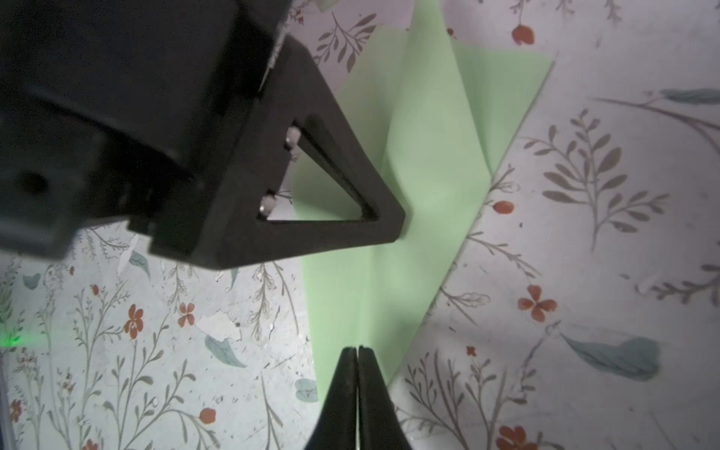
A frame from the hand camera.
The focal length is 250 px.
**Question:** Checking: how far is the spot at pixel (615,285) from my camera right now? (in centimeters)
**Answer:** I'd say 9.4 centimeters.

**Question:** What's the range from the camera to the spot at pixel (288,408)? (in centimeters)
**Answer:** Close to 12.4 centimeters.

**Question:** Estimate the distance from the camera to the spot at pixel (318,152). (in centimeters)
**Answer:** Close to 10.1 centimeters.

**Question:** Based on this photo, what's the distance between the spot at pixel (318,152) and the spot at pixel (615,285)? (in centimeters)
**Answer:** 12.3 centimeters

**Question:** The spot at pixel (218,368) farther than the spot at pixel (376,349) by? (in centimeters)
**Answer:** by 2.4 centimeters

